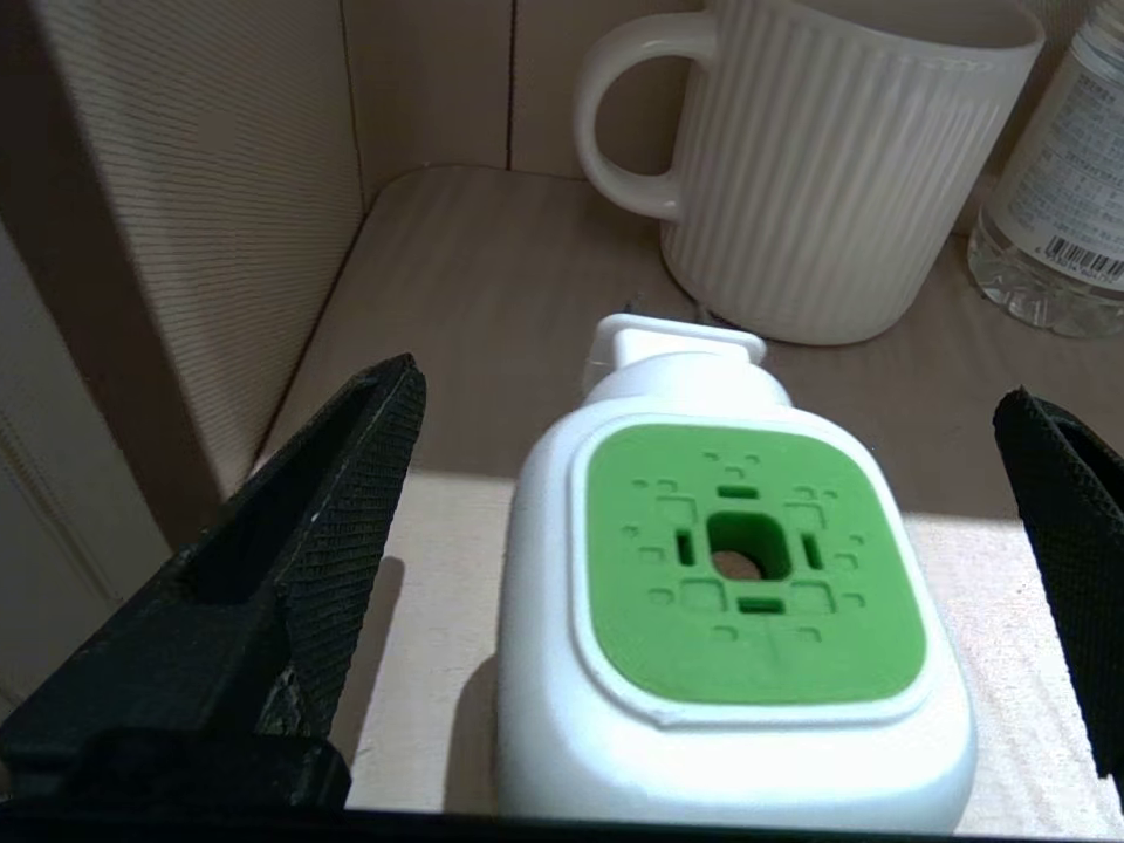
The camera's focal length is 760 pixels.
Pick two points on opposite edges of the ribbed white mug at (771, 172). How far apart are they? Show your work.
Actual size ≈ 11.0 cm
Edge pixels: (584, 172), (979, 172)
Size in the image = 979 - 584 = 395 px
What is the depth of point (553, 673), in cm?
6.8
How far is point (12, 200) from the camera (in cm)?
10.5
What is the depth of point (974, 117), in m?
0.19
